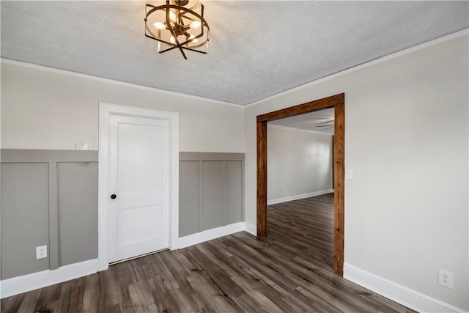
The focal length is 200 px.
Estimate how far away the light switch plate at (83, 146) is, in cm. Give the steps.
Opposite edges: (74, 146), (91, 146)
True size ≈ 20.0 cm
Apparent size = 91 − 74 = 17 px
Distance from the camera = focal length × true size ÷ apparent size = 200 × 20.0 ÷ 17 = 235.3 cm
